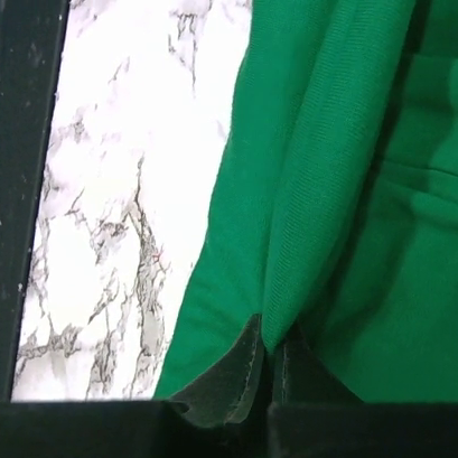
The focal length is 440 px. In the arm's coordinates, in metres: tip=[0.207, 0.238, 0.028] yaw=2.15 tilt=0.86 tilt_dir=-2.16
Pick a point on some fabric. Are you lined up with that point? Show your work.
Fabric: pixel (430, 194)
Where the gripper would land, going straight down: (289, 320)
Error right in the picture ~ 0.049 m
Error up in the picture ~ 0.043 m
Picture right, in the arm's axes = (cos(yaw), sin(yaw)) = (cos(2.15), sin(2.15)) = (-0.547, 0.837)
Picture up, in the arm's axes = (-sin(yaw), cos(yaw)) = (-0.837, -0.547)
Move = error right * picture right + error up * picture up = 0.049 * (-0.547, 0.837) + 0.043 * (-0.837, -0.547) = (-0.063, 0.017) m
New position = tip + move = (0.207, 0.238) + (-0.063, 0.017) = (0.144, 0.255) m
Length of the move = sqrt((-0.063)**2 + 0.017**2) = 0.065 m
Lined up (within 0.02 m)? 0.065 >= 0.02, so no
